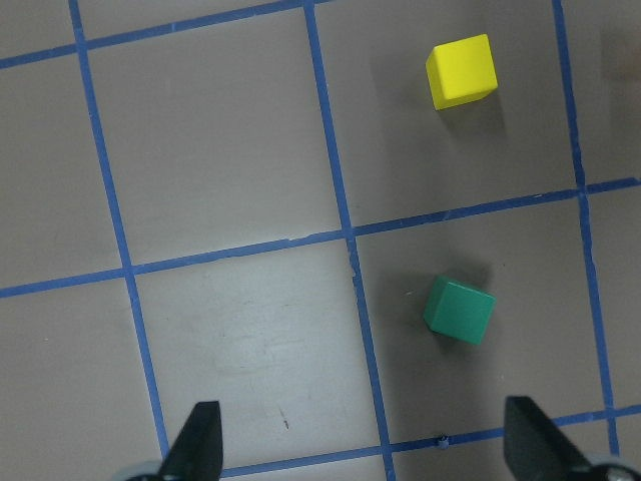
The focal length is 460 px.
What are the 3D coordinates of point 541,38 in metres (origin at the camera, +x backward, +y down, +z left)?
(-0.459, -0.202, -0.216)

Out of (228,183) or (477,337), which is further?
(228,183)

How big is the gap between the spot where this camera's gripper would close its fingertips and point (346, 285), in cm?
32.5

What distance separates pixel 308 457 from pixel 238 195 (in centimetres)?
29.0

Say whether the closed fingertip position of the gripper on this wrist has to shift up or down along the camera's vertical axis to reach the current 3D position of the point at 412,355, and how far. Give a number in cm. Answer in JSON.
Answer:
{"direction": "down", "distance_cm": 6.1}

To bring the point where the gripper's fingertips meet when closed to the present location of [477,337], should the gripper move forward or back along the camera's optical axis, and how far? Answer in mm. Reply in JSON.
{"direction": "forward", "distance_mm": 274}

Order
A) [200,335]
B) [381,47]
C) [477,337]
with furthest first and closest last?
1. [200,335]
2. [381,47]
3. [477,337]

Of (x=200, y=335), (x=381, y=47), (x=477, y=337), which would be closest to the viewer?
(x=477, y=337)

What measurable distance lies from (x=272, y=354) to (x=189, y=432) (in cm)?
37.6

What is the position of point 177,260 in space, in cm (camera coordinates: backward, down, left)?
(-48.9, 1.8, 15.3)

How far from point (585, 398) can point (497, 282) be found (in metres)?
0.156

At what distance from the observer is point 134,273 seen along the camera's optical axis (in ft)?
1.613

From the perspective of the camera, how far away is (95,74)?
1.564 ft

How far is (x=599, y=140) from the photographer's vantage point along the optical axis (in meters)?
0.464

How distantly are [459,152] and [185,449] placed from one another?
1.373 feet

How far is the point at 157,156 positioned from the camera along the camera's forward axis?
481 mm

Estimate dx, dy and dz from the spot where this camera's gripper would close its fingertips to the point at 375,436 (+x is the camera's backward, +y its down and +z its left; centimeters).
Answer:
(-33.7, 15.0, -4.3)

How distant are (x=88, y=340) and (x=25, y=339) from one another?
0.229 feet

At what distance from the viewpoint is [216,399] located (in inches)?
19.69

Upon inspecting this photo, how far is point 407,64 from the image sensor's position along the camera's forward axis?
1.526 ft

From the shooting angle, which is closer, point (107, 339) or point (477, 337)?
point (477, 337)

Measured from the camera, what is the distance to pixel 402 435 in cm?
49.6

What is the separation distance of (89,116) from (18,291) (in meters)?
0.202

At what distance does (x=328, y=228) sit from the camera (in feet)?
1.579

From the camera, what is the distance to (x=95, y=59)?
476 millimetres

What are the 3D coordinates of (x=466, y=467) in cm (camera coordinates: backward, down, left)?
(-49.6, 24.1, -15.3)
